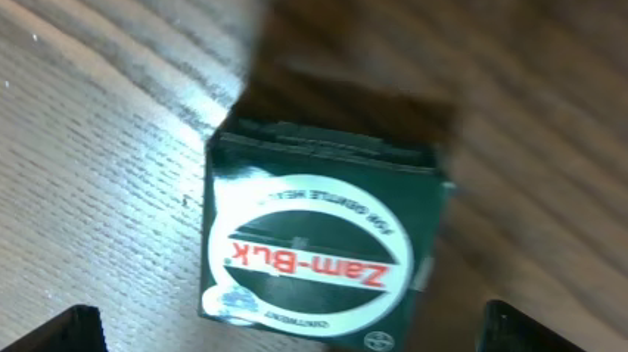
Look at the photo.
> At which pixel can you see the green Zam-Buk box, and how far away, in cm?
<317, 246>, 13.0 cm
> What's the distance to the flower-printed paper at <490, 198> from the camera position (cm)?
I can't answer that: there isn't a flower-printed paper in the photo.
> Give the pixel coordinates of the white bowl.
I can't answer that: there isn't a white bowl in the photo.
